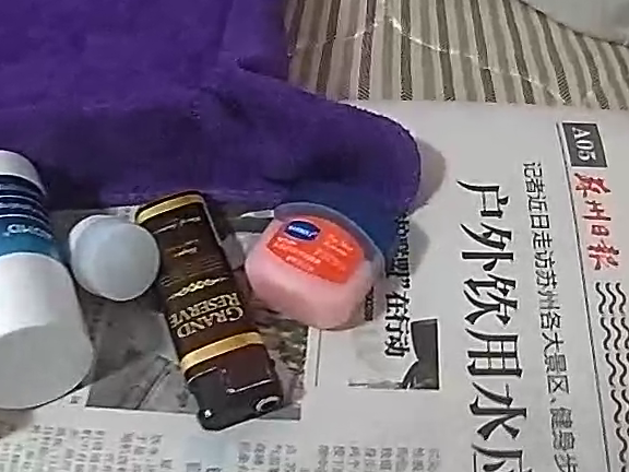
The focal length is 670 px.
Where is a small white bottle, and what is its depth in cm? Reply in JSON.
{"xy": [14, 299], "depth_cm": 15.7}
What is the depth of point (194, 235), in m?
0.20
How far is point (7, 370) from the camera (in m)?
0.16
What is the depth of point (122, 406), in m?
0.18
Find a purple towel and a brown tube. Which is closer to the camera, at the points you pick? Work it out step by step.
Purple towel: pixel (99, 33), depth ~ 26.7 cm
Brown tube: pixel (221, 353), depth ~ 17.3 cm
Comparison: 17.3 < 26.7
Answer: brown tube
